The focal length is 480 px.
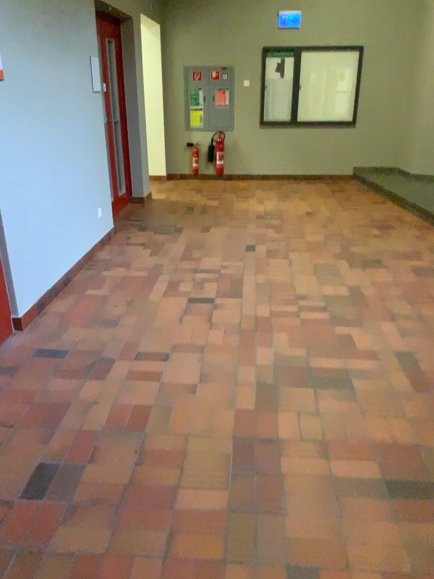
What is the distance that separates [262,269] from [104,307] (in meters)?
1.44

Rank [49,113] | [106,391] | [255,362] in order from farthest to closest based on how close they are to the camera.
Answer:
[49,113], [255,362], [106,391]

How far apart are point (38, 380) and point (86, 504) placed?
0.97 m

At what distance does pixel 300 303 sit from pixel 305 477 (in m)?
1.72

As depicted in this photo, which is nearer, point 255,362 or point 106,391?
point 106,391

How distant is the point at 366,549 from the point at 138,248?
3530 mm

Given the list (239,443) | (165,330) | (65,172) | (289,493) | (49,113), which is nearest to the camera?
(289,493)

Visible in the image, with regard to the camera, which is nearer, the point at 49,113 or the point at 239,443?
the point at 239,443

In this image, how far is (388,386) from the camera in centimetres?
253

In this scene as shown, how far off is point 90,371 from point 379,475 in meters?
1.57

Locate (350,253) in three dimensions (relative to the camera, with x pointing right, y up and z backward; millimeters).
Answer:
(1274, 283, -4551)

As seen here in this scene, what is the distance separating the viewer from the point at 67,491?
6.13 feet

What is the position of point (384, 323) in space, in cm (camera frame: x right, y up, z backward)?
(112, -27, -320)

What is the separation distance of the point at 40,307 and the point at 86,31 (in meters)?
2.41

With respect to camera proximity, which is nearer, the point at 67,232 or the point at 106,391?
the point at 106,391

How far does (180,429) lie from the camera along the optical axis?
2.20 m

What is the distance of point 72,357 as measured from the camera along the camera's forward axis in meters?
2.81

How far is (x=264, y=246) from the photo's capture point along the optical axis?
15.6 ft

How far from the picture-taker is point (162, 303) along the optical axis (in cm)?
351

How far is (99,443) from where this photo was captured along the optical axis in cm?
212

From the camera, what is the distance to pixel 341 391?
2480 mm

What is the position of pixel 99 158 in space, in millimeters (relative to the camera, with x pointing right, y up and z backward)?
(-1118, 1196, -4598)

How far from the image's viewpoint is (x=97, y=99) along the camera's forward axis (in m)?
4.44
